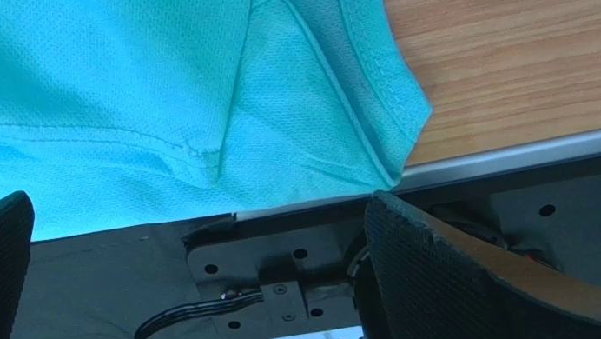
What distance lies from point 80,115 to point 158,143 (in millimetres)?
32

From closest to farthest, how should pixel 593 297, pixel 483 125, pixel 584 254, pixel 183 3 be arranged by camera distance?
pixel 593 297
pixel 183 3
pixel 483 125
pixel 584 254

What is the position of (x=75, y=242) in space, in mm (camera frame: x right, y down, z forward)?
(-104, 34, 248)

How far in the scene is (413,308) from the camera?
0.403ft

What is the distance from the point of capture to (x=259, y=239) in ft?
0.81

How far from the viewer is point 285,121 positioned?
0.685 ft

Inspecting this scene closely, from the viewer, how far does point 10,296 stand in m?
0.12

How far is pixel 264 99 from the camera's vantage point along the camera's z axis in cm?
20.5

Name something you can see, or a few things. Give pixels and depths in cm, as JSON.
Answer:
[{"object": "black mounting plate", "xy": [505, 211], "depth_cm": 24.5}]

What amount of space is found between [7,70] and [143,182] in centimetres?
7.0

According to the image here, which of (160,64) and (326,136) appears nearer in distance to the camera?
(160,64)

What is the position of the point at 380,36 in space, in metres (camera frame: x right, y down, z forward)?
(0.027, -0.047, 0.199)

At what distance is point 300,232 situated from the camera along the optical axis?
24.8cm

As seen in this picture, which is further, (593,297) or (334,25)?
(334,25)

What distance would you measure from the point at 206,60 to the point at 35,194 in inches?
3.95

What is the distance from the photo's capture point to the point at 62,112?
199 mm

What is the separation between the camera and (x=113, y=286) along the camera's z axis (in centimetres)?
26.6

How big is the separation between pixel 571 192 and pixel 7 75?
22.5 centimetres
